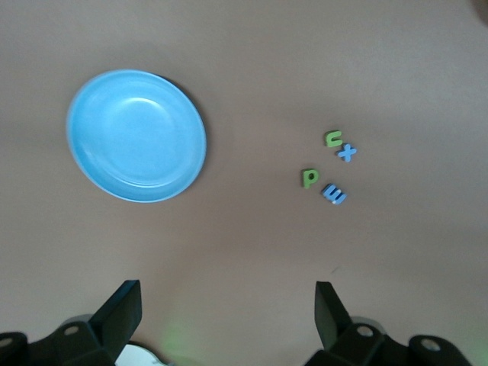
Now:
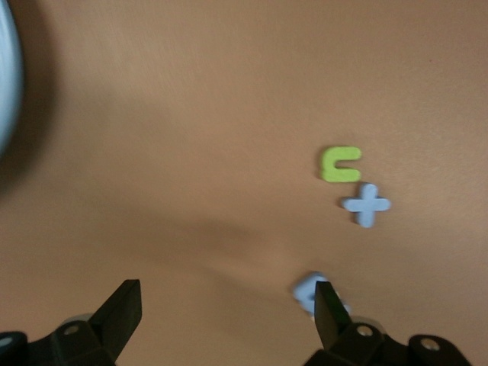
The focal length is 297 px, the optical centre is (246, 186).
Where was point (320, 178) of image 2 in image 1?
[326, 145]
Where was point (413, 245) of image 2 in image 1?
[369, 164]
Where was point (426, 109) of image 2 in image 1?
[366, 108]
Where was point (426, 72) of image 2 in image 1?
[363, 93]
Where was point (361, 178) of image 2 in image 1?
[343, 142]
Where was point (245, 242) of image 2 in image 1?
[299, 178]
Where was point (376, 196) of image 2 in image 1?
[350, 148]
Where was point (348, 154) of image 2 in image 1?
[336, 134]
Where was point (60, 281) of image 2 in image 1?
[226, 210]
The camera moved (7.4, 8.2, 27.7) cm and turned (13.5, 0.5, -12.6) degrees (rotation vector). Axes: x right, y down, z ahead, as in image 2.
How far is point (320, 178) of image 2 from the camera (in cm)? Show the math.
Match in image 1: (326, 145)
Lens distortion: small
Corrected for the turn = (326, 145) rotated by (-13.5, -0.5, 12.6) degrees = (323, 233)
Parallax in y = 233 - 178 = 55 px
Pixels from centre = 233 - 186 = 47 px
Depth = (focal length × move down - pixels from centre × move ahead) / parallax = (297 × 8.2 - 47 × 27.7) / 55 = (2435.4 - 1301.9) / 55 = 1133.5 / 55 = 20.6 cm
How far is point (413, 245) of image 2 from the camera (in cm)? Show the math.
Match in image 1: (369, 164)
Lens distortion: small
Corrected for the turn = (369, 164) rotated by (-13.5, -0.5, 12.6) degrees = (363, 262)
Parallax in x = 363 - 413 = -50 px
Pixels from centre = 363 - 246 = 117 px
Depth = (focal length × move right - pixels from centre × move ahead) / parallax = (297 × 7.4 - 117 × 27.7) / (-50) = (2197.8 - 3240.9) / (-50) = -1043.1 / (-50) = 20.9 cm
